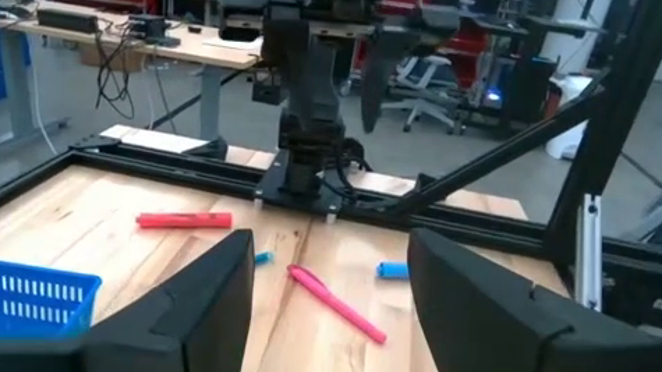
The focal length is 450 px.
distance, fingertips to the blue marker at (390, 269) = 45.0 cm
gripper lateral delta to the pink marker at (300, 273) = left 0.4 cm
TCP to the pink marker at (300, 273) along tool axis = 35.0 cm
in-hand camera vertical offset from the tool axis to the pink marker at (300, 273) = down 22.8 cm
